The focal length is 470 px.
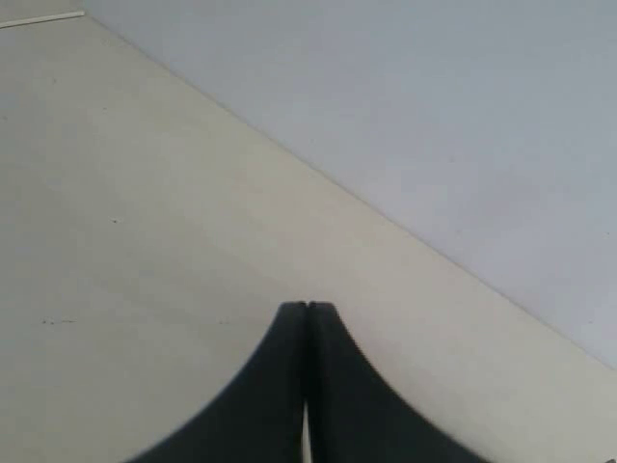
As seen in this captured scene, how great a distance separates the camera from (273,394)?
76 mm

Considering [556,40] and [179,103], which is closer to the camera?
[556,40]

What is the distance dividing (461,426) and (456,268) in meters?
0.29

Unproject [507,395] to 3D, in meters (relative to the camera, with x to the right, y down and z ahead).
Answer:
(0.215, 0.199, 0.514)

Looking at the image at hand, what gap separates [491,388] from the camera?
0.51 meters

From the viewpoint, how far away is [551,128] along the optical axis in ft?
1.87

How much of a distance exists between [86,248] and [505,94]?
0.48 meters

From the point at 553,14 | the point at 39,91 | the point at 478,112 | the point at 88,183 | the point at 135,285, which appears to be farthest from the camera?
the point at 478,112

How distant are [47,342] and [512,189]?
55.1 cm

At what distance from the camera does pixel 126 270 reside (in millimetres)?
356

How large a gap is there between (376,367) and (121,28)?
0.54 metres

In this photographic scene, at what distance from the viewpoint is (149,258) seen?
1.237 ft

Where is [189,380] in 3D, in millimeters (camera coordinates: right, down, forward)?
(-78, 113, 316)

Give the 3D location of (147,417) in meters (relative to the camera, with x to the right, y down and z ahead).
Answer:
(-0.094, 0.122, 0.283)

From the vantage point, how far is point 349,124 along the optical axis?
0.63m

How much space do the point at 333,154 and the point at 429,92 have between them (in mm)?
153

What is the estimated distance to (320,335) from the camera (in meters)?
0.10

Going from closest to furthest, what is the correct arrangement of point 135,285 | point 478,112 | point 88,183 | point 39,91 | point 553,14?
1. point 135,285
2. point 88,183
3. point 39,91
4. point 553,14
5. point 478,112

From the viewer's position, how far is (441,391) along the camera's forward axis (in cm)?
45.6

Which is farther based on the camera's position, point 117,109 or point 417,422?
point 117,109

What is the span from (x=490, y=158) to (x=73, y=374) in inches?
20.49

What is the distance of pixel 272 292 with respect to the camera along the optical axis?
0.43m

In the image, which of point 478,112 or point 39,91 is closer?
point 39,91
